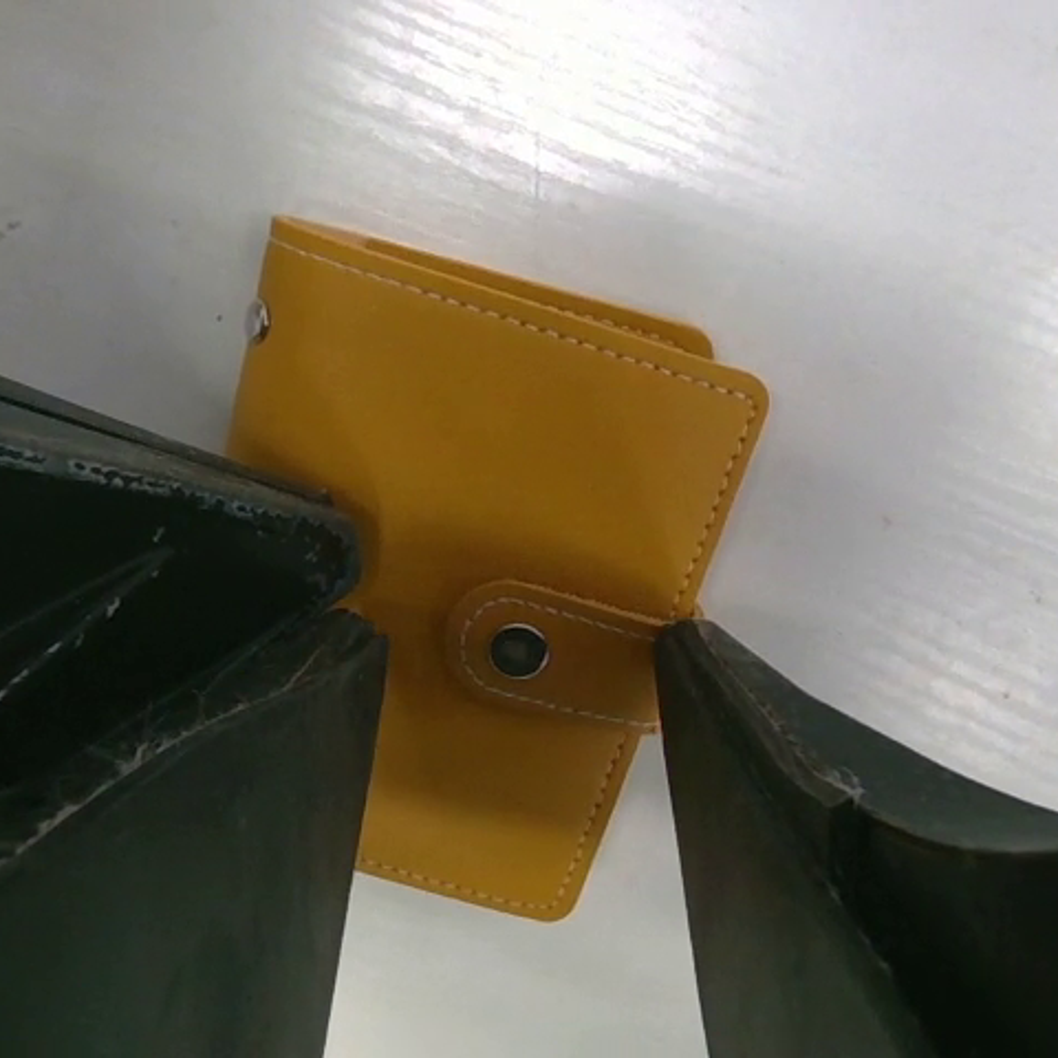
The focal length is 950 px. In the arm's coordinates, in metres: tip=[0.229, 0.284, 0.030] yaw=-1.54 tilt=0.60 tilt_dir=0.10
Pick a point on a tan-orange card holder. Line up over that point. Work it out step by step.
Tan-orange card holder: pixel (523, 424)
Where the gripper would land: (517, 637)
Offset right in the image ≈ 0.001 m
Offset up in the image ≈ 0.034 m
Image right, in the arm's axes = (cos(yaw), sin(yaw)) = (cos(-1.54), sin(-1.54)) = (0.031, -1.000)
Image up, in the arm's axes = (-sin(yaw), cos(yaw)) = (1.000, 0.031)
Move = offset right × image right + offset up × image up = 0.001 × (0.031, -1.000) + 0.034 × (1.000, 0.031) = (0.034, 0.000) m
Target = tip + move = (0.229, 0.284) + (0.034, 0.000) = (0.263, 0.284) m
Distance to move = √(0.034² + 0.000²) = 0.034 m
Lined up to begin with (within 0.02 m)? 0.034 ≥ 0.02, so no
